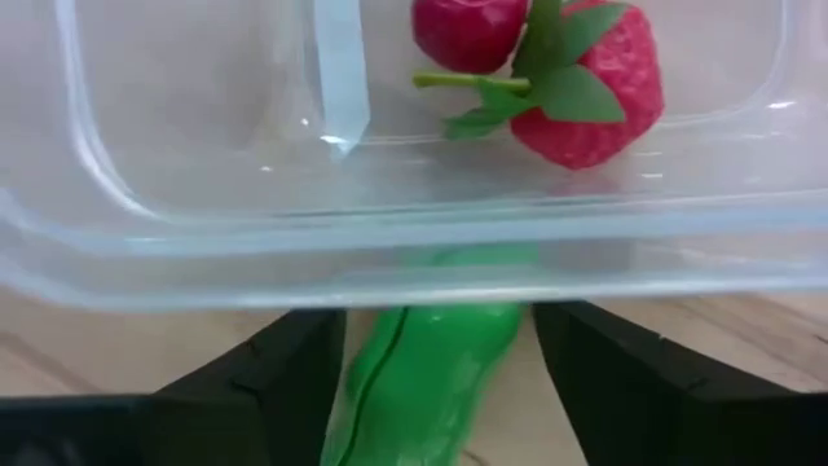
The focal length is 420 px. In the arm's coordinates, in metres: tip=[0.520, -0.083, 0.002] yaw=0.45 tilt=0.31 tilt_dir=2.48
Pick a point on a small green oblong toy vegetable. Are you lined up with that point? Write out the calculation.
Small green oblong toy vegetable: at (421, 376)
Spot straight below the gripper: (455, 305)
Error right in the picture ≈ -0.007 m
Error up in the picture ≈ -0.015 m
Picture right, in the arm's axes = (cos(yaw), sin(yaw)) = (cos(0.45), sin(0.45)) = (0.900, 0.435)
Picture up, in the arm's axes = (-sin(yaw), cos(yaw)) = (-0.435, 0.900)
Move = error right × picture right + error up × picture up = -0.007 × (0.900, 0.435) + (-0.015) × (-0.435, 0.900) = (0.000, -0.017) m
New position = tip + move = (0.520, -0.083) + (0.000, -0.017) = (0.520, -0.100) m
Distance to move = √(0.000² + (-0.017)²) = 0.017 m
Lined up (within 0.02 m)? 0.017 < 0.02, so yes
